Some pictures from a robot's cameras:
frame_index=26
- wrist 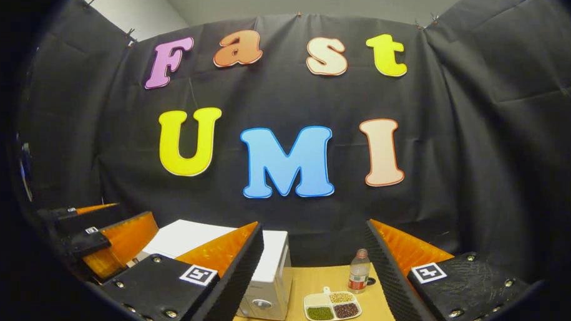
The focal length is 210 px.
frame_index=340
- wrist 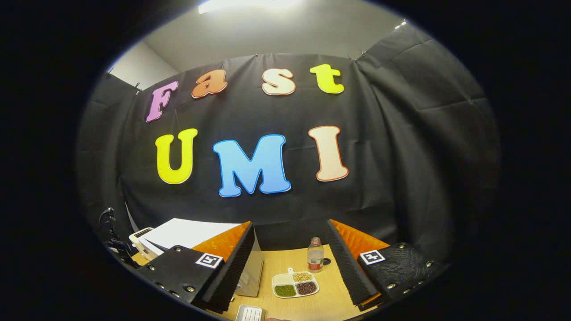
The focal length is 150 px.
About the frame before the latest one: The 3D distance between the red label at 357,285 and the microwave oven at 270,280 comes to 33.2 centimetres.
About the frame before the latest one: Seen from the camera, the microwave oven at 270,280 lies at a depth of 33.8 centimetres.
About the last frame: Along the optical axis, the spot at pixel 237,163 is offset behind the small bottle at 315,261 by 23.7 centimetres.
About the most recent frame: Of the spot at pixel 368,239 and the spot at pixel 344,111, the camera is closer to the spot at pixel 368,239.
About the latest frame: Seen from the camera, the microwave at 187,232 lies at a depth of 36.9 centimetres.
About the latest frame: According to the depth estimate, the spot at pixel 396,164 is 57.7 centimetres from the camera.
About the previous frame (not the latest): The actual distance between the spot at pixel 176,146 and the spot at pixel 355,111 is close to 73.8 centimetres.
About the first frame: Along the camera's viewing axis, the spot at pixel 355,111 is 71.7 centimetres out.
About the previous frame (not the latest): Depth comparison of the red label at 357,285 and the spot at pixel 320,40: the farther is the spot at pixel 320,40.
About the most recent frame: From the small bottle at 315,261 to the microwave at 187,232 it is 47.5 centimetres.
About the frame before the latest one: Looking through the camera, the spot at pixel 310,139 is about 73.0 centimetres away.
